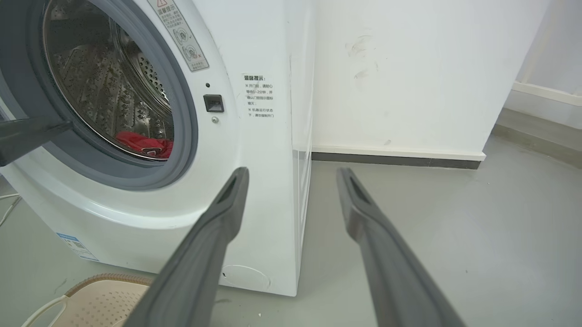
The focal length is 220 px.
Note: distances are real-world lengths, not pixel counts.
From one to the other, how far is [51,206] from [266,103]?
21.77 inches

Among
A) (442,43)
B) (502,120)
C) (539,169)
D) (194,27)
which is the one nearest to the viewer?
(194,27)

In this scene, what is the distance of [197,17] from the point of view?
0.739 feet

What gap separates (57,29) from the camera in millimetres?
378

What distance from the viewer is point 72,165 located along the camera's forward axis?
1.303 ft

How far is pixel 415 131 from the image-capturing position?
2.783ft

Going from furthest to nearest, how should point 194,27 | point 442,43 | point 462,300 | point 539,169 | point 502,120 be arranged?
point 502,120
point 539,169
point 442,43
point 462,300
point 194,27

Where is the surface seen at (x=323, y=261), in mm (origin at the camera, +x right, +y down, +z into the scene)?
(96, 279, 611)

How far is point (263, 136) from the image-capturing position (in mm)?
274

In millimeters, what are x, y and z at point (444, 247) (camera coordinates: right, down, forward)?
(440, 250, 623)

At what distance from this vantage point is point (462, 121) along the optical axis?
2.600ft

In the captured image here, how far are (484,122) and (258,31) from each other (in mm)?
925

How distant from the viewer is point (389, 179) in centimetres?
88.6

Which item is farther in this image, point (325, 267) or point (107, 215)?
point (325, 267)

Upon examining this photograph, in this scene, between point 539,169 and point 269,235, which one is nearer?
point 269,235

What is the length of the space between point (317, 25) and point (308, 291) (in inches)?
29.60

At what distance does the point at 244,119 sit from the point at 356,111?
67.4cm

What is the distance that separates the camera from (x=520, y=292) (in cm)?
50.6

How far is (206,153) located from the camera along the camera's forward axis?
1.083 ft

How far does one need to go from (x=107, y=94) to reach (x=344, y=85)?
2.397 feet

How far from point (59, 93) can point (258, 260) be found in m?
0.51

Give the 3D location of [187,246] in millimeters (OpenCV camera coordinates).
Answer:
(-32, 27, 70)

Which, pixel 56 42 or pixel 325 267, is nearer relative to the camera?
pixel 56 42
